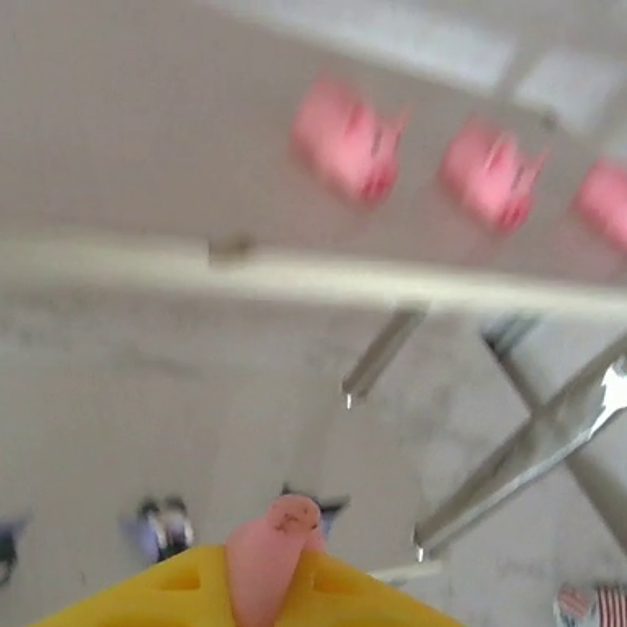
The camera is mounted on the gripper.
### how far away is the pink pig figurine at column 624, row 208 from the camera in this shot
approx. 11.8in

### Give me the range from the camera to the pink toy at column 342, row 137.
approx. 8.8in

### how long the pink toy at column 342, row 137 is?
approx. 1.7in

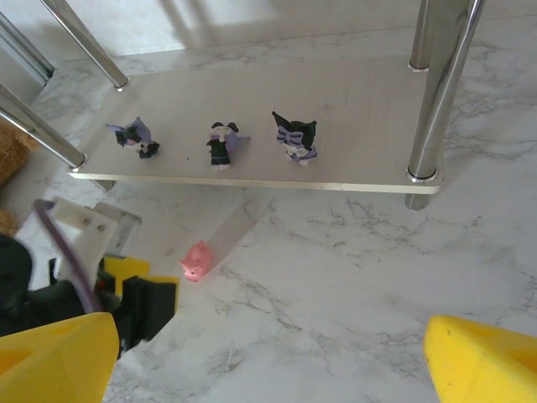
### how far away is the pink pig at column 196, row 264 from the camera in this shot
approx. 15.7in

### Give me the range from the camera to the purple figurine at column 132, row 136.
approx. 15.7in

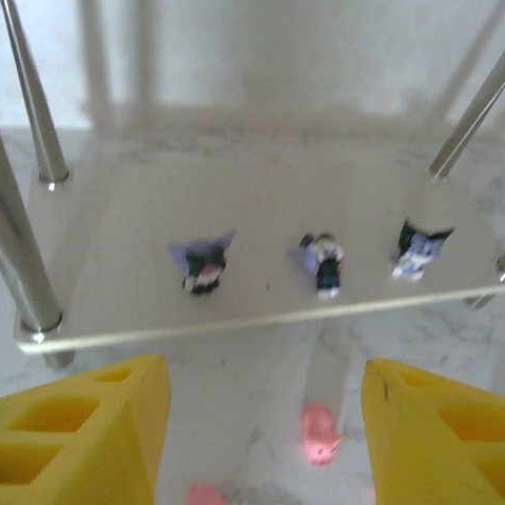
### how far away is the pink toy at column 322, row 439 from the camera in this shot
approx. 13.2in

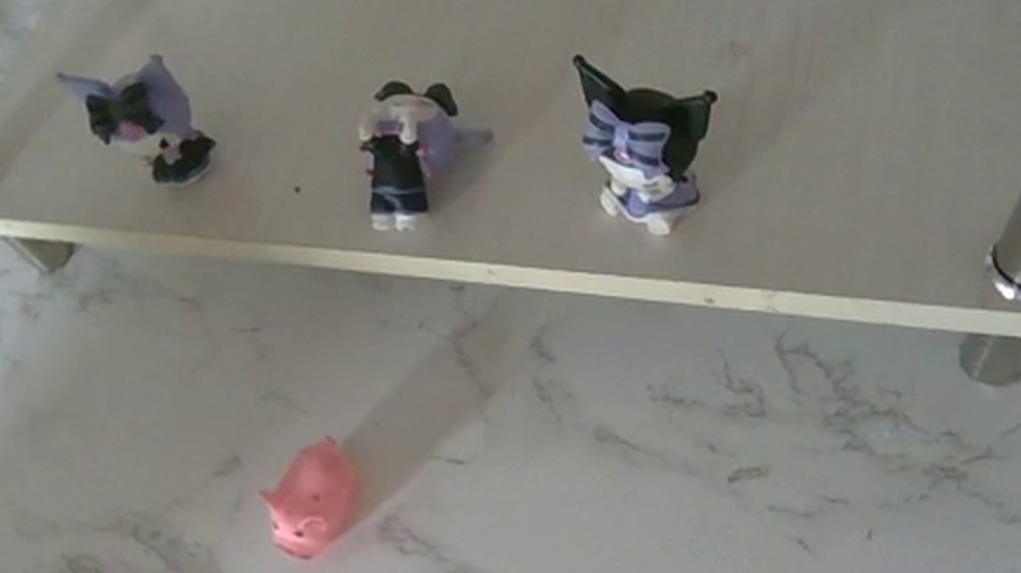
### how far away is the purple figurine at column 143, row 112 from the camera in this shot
approx. 14.7in

